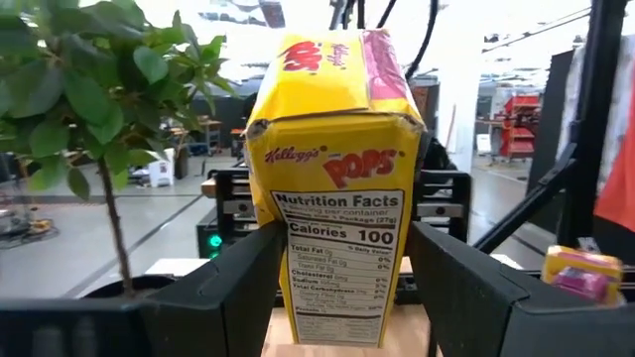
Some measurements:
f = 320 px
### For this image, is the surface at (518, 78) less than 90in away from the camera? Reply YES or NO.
NO.

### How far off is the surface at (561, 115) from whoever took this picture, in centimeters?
About 292.8cm.

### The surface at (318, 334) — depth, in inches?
About 5.7in.

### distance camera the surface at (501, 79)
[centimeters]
About 470.0cm.

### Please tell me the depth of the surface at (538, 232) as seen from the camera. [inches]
About 128.3in.

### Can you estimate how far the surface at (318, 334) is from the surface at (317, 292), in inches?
About 1.2in.

